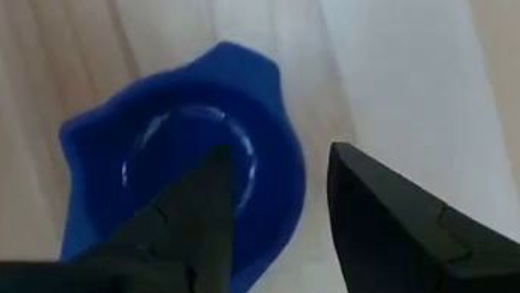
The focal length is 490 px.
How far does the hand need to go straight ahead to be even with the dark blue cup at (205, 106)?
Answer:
about 1.5 centimetres
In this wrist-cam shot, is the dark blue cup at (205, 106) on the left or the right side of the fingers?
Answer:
left
